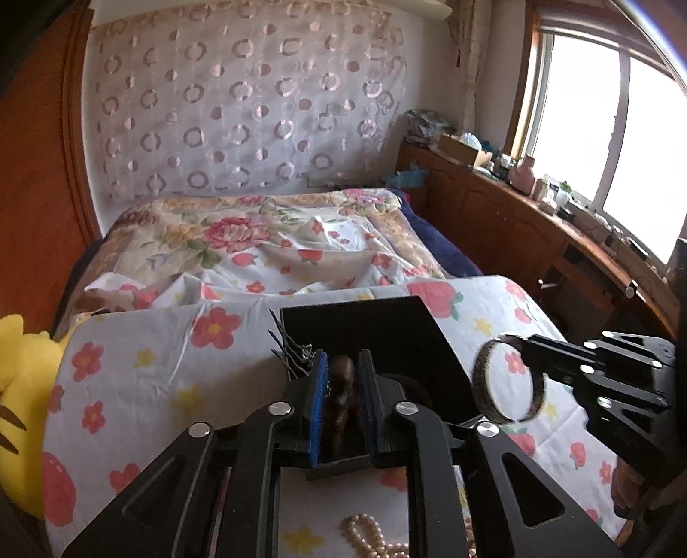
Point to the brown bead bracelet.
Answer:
(341, 394)

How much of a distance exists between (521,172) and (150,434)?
180.2cm

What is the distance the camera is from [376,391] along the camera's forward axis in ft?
0.28

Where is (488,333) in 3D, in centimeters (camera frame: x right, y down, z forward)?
(18.0, 5.1, 29.0)

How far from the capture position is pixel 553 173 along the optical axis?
121.0 cm

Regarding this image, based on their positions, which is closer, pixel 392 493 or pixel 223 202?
pixel 392 493

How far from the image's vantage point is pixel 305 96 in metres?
1.41

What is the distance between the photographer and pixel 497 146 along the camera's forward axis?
57.24 inches

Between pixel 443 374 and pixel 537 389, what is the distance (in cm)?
8.2

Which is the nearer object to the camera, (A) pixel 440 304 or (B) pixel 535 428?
(B) pixel 535 428

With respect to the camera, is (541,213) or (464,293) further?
(541,213)

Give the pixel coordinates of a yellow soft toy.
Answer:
(21,386)

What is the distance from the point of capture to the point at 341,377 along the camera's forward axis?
0.395ft

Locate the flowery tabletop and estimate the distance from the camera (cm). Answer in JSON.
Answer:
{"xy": [142, 378], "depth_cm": 18.5}

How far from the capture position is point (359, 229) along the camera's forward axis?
1.00m

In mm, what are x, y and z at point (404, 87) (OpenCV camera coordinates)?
(465, -1555, 1522)

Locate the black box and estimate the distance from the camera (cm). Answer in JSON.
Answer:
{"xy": [378, 335], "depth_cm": 24.0}

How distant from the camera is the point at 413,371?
0.743 ft

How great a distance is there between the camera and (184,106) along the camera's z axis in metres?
1.15

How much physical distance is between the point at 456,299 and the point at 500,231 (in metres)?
1.19

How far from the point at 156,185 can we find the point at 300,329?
1.91m
